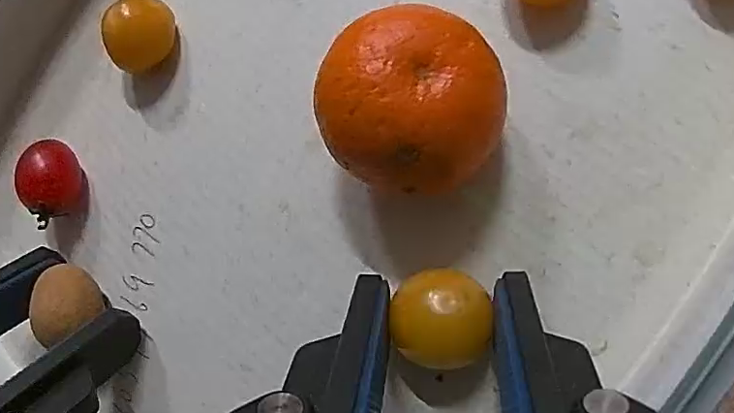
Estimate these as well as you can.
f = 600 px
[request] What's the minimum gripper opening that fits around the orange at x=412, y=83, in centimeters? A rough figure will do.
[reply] 4 cm.
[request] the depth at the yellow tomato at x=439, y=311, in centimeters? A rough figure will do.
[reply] 11 cm.
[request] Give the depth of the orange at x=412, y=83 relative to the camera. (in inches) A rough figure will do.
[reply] 4 in.
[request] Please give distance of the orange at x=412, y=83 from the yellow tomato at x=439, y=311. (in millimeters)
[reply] 44 mm.
